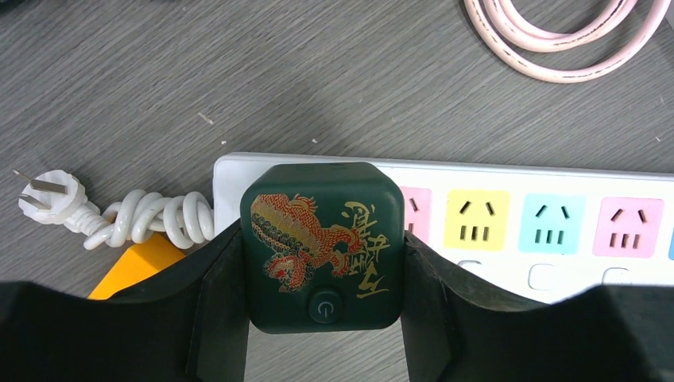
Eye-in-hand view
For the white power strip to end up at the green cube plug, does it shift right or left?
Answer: left
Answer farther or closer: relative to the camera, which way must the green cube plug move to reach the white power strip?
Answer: farther
